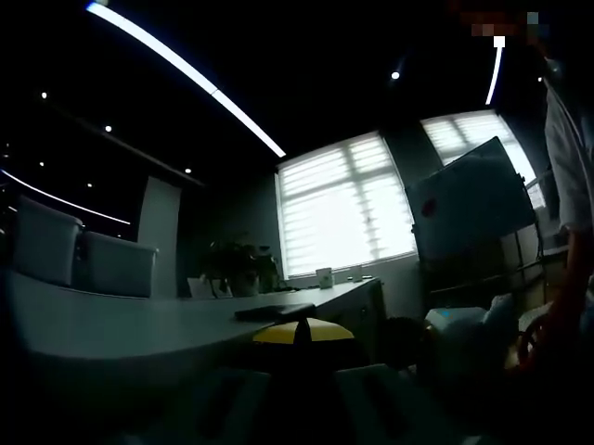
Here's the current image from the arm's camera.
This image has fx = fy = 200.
- Could you figure out which of the point at (x=394, y=261) and the point at (x=440, y=259) is farther away?
- the point at (x=394, y=261)
- The point at (x=432, y=134) closer than 5m to the lens? Answer yes or no.
- yes
- For the point at (x=272, y=287) and the point at (x=216, y=211), which is farther from the camera?
- the point at (x=216, y=211)
- What's the camera's distance to the point at (x=200, y=286)?
- 1.28m
- does the point at (x=388, y=86) exceed 3m in distance from the camera
Answer yes or no.
- no
